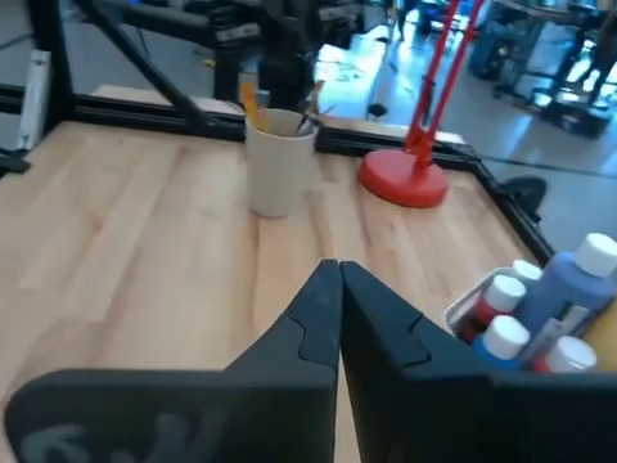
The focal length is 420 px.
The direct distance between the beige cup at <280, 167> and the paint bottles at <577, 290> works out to 32.3 cm.
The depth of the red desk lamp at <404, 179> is 65.2 cm.
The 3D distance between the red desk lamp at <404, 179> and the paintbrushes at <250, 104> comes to 29.5 cm.
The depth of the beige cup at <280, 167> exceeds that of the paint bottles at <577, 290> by 18.5 cm.
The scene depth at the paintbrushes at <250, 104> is 45.6 cm.
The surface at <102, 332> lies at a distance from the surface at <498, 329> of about 33.3 cm.
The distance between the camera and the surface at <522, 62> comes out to 468.3 cm.
